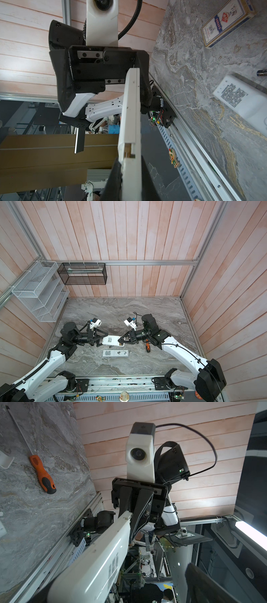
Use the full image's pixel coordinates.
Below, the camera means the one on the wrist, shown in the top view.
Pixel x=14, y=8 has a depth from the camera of seventeen inches.
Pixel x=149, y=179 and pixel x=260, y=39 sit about twelve inches from each other.
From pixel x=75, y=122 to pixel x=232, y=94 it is eighteen inches.
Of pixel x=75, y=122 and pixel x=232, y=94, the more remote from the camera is pixel x=75, y=122.
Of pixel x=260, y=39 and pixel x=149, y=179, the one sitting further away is pixel x=260, y=39.
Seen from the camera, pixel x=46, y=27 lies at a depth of nineteen inches.
